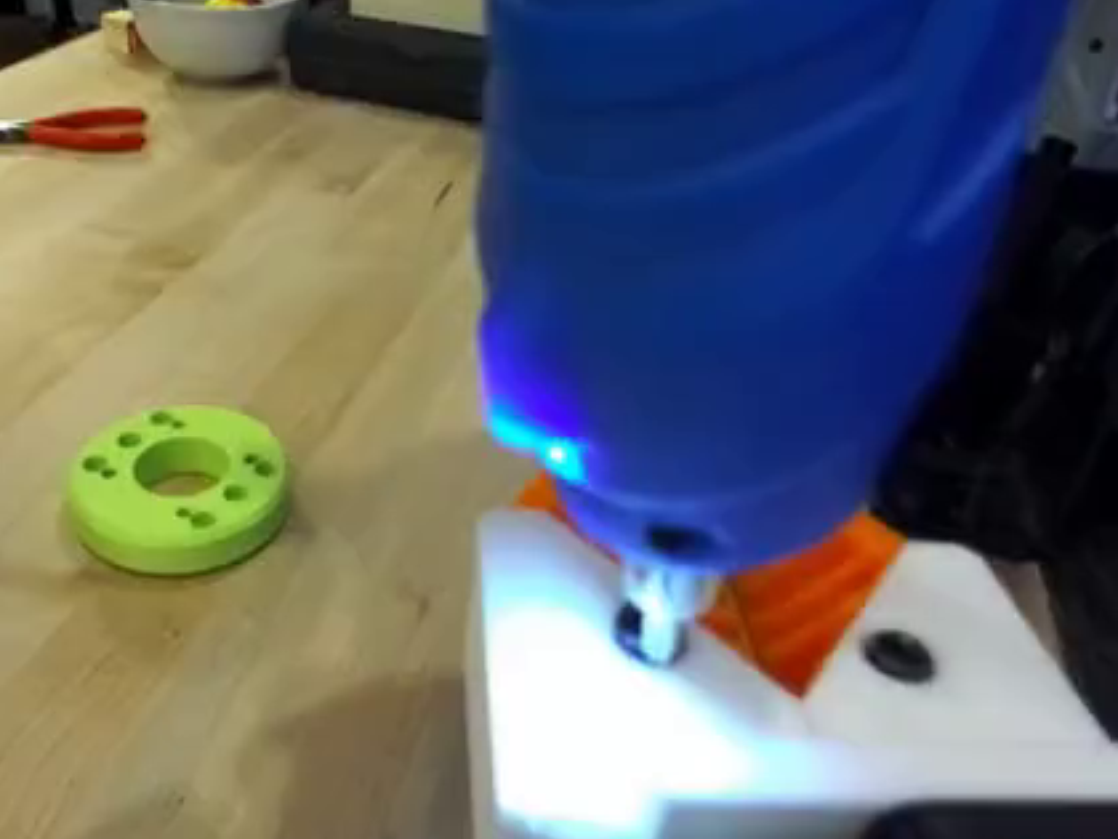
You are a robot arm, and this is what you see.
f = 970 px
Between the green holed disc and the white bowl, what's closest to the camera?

The green holed disc

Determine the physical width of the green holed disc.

3.3 in

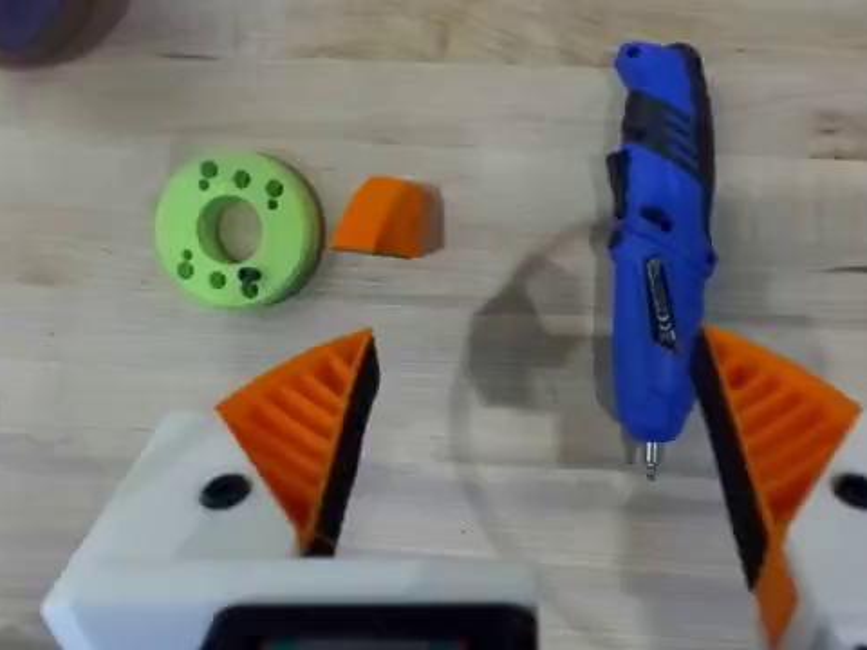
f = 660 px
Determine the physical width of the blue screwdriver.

2.1 in

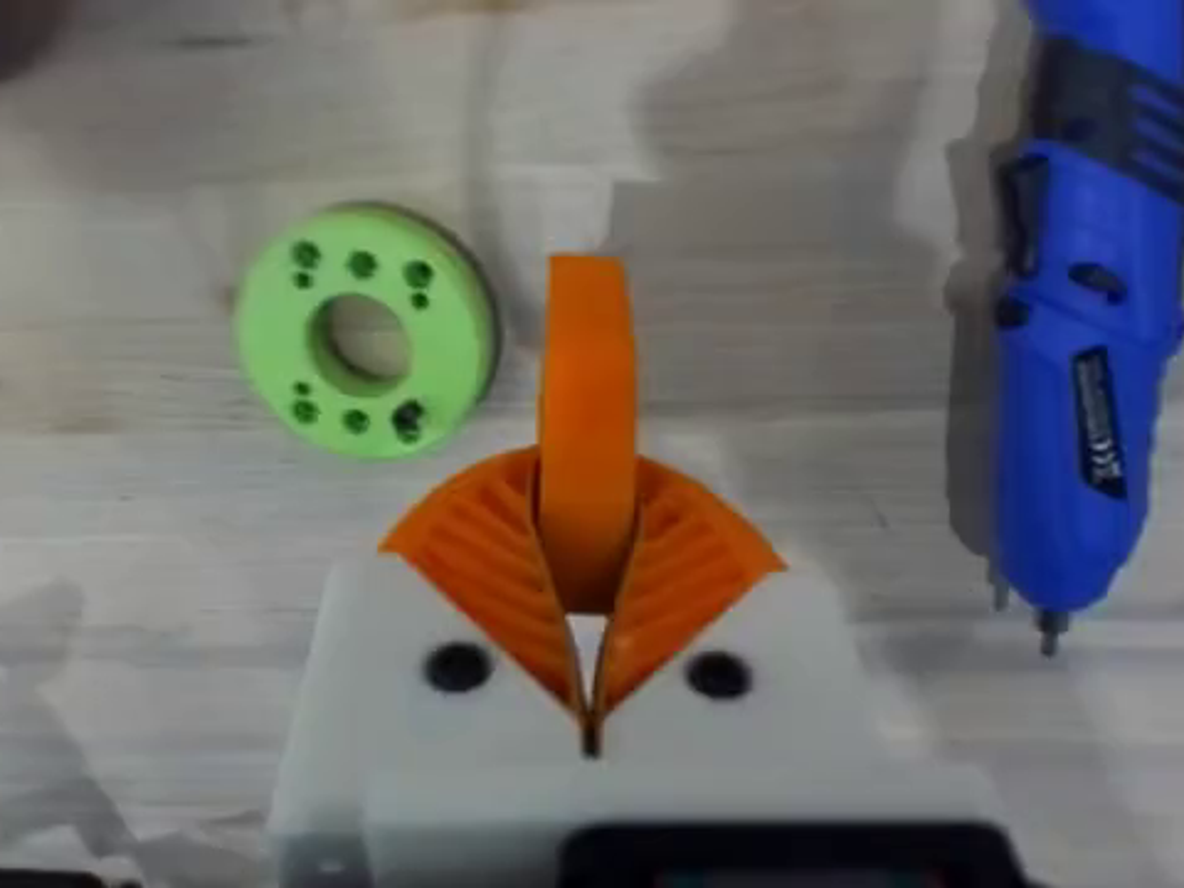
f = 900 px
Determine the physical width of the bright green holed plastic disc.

3.6 in

